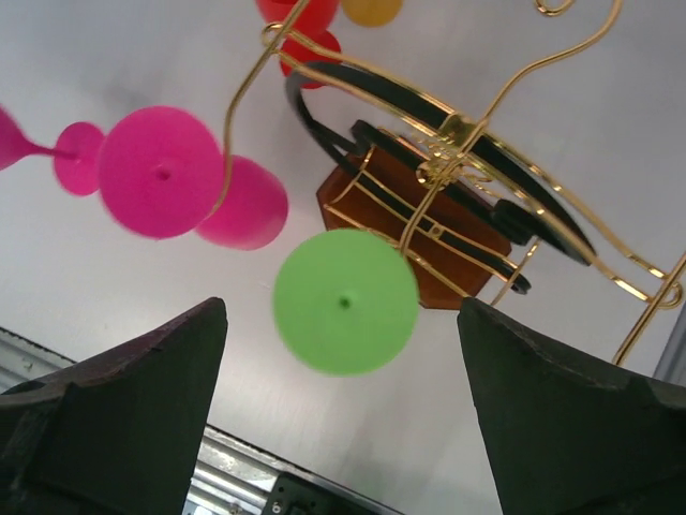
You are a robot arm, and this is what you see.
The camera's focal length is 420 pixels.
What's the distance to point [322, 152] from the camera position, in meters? Estimated at 0.496 m.
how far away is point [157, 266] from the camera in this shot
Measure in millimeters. Approximately 500 mm.
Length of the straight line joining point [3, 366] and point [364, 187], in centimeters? They're about 48.7 cm apart.
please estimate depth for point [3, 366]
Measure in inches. About 19.8 in from the camera.
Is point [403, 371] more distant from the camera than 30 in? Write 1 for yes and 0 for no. 0
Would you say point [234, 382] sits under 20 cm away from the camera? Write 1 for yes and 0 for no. 0
